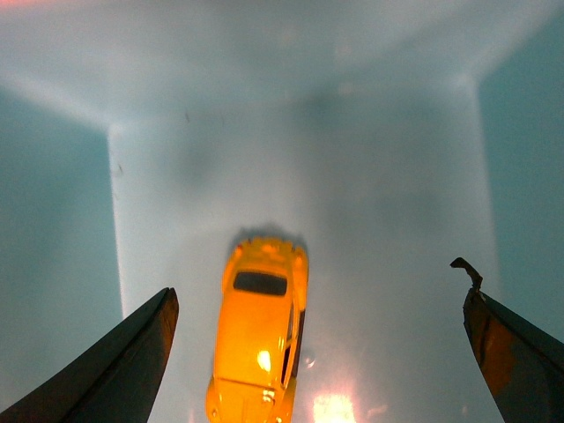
In the direction the gripper is pointing, how far off is the beetle toy at x=257, y=330? 4.1 cm
Lateral shift needed to align the end effector with the beetle toy at x=257, y=330? left 2.0 cm
For the gripper to line up with the beetle toy at x=257, y=330, what vertical move in the end effector's frame is needed? down 6.2 cm
